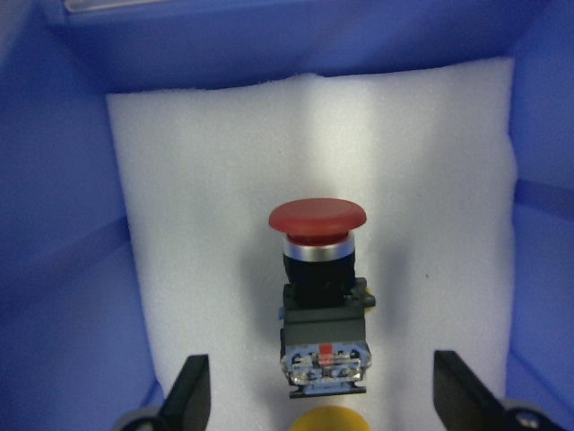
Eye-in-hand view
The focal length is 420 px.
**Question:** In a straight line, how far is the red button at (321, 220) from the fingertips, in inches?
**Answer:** approx 2.2 inches

